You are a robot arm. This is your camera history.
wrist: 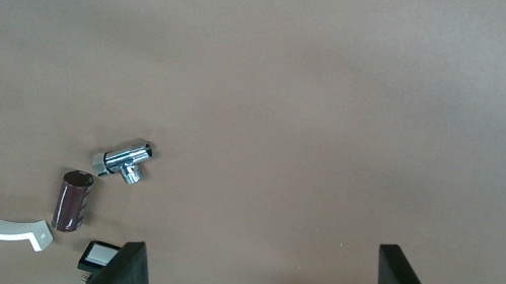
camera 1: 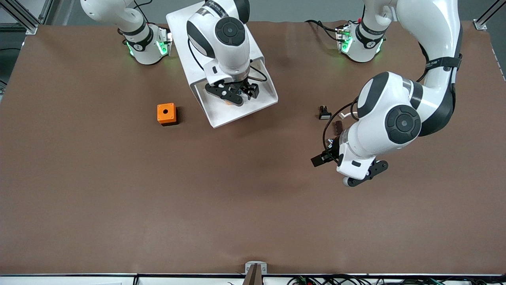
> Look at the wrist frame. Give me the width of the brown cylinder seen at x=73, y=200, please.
29 millimetres.
